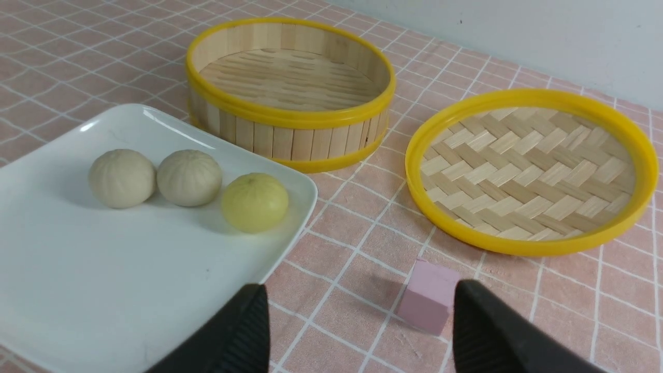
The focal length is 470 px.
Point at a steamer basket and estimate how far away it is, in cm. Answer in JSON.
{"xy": [293, 81], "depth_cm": 55.8}
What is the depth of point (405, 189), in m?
0.470
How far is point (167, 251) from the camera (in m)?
0.365
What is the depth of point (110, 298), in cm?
32.8
